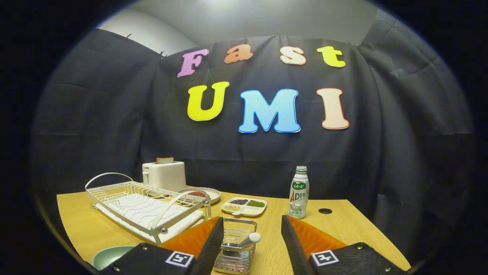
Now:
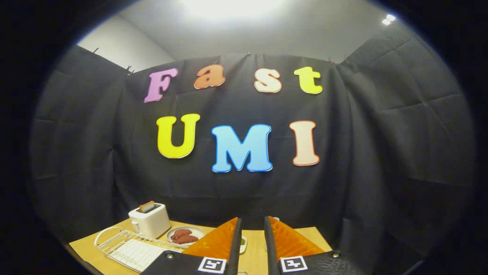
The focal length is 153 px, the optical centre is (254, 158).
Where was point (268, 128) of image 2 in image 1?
[295, 92]
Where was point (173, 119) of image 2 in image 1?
[204, 87]
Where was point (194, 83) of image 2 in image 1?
[225, 58]
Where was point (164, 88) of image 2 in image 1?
[196, 64]
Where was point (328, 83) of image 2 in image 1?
[350, 59]
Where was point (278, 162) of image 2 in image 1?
[306, 125]
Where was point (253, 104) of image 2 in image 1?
[280, 74]
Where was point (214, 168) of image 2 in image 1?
[241, 129]
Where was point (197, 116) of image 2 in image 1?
[227, 83]
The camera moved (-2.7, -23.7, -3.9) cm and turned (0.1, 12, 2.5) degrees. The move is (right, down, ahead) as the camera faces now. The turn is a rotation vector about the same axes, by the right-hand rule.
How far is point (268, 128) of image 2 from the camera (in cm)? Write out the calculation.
In image 1: (295, 92)
Lens distortion: too large to triangulate
Estimated depth ≈ 85.0 cm
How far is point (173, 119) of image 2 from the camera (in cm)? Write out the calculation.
In image 1: (204, 87)
Lens distortion: too large to triangulate
Estimated depth ≈ 82.2 cm
